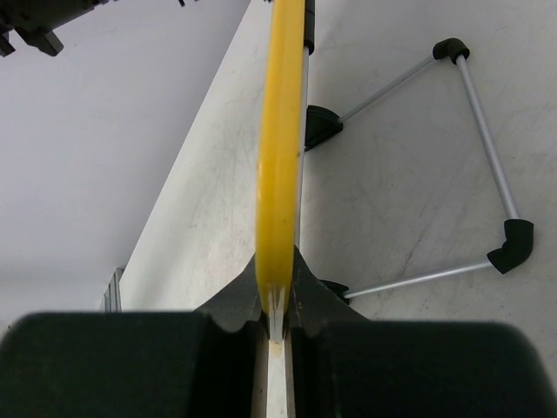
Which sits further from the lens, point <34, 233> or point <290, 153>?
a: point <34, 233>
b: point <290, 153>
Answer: a
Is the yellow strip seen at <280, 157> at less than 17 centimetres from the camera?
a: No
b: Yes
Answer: b
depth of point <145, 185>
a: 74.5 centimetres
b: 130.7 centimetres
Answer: a
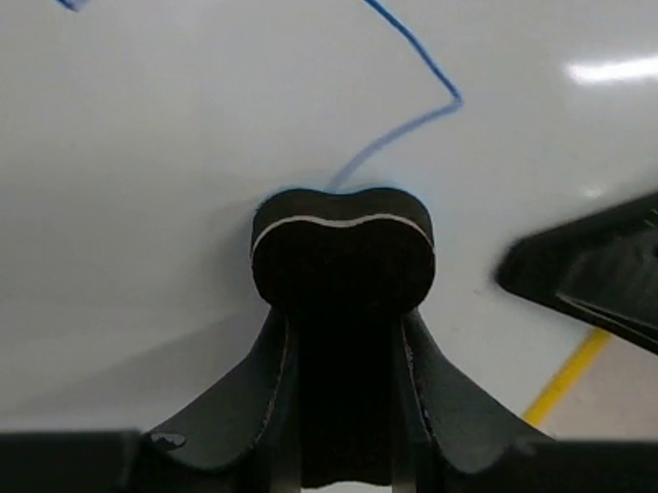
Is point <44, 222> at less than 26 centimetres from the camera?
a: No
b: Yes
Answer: b
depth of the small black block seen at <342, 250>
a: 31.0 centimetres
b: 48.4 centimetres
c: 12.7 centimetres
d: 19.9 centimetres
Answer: c
